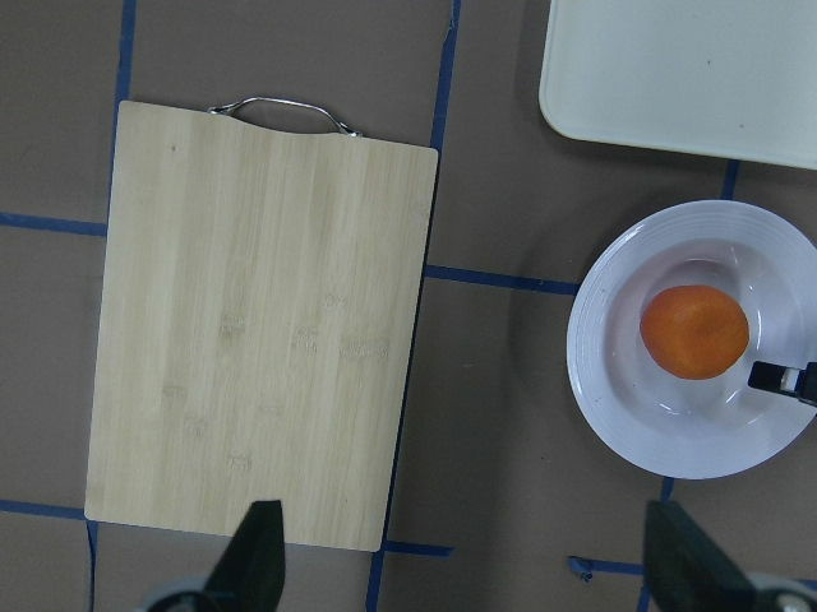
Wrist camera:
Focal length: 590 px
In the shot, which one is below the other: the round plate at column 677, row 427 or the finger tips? The finger tips.
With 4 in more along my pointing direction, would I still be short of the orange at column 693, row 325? Yes.
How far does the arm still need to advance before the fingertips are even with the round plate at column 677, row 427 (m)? 0.326 m.
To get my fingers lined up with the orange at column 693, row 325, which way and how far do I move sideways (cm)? 19.2 cm to the right.
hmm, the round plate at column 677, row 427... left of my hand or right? Right.
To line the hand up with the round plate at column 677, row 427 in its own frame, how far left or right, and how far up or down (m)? 0.209 m to the right, 0.078 m down.
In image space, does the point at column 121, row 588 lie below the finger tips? Yes.
